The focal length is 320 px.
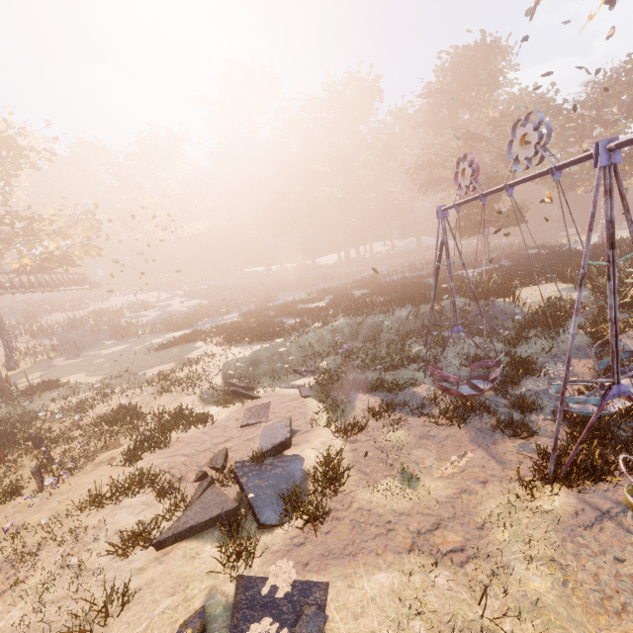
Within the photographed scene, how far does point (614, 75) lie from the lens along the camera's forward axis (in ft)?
127

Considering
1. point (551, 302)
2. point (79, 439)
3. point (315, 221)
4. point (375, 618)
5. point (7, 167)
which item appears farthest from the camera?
point (315, 221)

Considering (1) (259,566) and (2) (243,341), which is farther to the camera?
(2) (243,341)

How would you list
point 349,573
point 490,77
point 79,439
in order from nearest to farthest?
point 349,573 < point 79,439 < point 490,77

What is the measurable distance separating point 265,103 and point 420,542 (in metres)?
72.9

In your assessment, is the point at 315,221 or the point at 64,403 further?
the point at 315,221

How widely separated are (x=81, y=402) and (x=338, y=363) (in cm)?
1319

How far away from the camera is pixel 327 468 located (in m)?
8.20

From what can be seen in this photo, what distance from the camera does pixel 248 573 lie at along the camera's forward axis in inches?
227

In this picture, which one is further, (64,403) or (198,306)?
(198,306)

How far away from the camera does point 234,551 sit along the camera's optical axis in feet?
20.6

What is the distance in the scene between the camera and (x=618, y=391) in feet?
20.0

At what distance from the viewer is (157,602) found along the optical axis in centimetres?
558

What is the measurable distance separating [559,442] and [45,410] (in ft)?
67.7

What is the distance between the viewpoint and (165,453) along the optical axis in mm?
10477

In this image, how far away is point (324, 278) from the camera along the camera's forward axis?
5647 cm

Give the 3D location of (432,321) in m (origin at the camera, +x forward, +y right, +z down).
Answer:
(19.31, 7.09, 0.33)

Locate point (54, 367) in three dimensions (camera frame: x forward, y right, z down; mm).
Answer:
(25953, -21452, 4177)

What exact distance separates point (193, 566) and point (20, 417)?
14162 mm

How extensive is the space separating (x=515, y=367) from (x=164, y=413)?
45.2 ft

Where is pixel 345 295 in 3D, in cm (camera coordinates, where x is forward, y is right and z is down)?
(3244, 299, -218)

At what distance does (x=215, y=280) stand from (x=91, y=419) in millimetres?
53405

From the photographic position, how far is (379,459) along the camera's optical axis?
27.5ft
